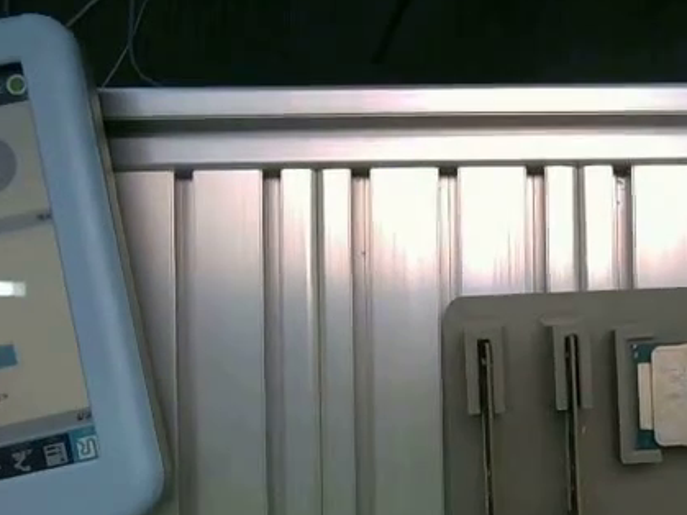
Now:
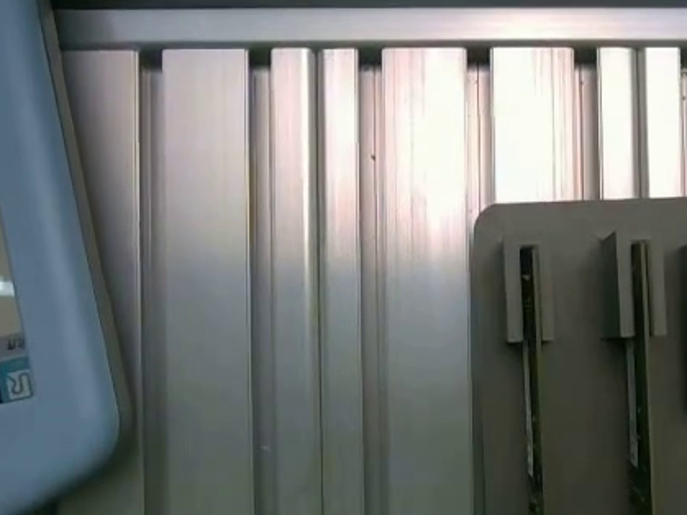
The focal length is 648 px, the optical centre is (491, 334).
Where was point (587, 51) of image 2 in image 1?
[537, 167]
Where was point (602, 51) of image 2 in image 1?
[548, 168]
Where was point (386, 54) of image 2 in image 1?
[373, 172]
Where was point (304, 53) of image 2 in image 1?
[307, 172]
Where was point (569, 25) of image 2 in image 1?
[521, 148]
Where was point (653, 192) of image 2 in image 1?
[590, 278]
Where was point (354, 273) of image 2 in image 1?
[348, 350]
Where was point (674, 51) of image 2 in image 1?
[607, 167]
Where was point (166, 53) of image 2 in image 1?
[196, 173]
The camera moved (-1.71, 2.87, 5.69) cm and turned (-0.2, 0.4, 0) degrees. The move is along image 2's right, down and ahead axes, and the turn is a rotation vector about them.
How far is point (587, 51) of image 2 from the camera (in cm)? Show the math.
Same point in image 1: (537, 167)
Lens distortion: small
Corrected for the turn = (537, 167) rotated by (0.2, -0.4, 0) degrees = (532, 165)
Disparity in y = 165 − 51 = 114 px
Pixels from centre = 165 − 334 = -169 px
Depth = (focal length × move down − pixels from centre × move ahead) ÷ disparity = (648 × 2.87 − (-169) × 5.69) ÷ 114 = (1859.76 − (-961.61)) ÷ 114 = 2821.37 ÷ 114 = 24.7 cm
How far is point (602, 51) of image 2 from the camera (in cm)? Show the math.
Same point in image 1: (548, 168)
Lens distortion: small
Corrected for the turn = (548, 168) rotated by (0.2, -0.4, 0) degrees = (543, 166)
Disparity in y = 166 − 51 = 115 px
Pixels from centre = 166 − 334 = -168 px
Depth = (focal length × move down − pixels from centre × move ahead) ÷ disparity = (648 × 2.87 − (-168) × 5.69) ÷ 115 = (1859.76 − (-955.92)) ÷ 115 = 2815.68 ÷ 115 = 24.5 cm
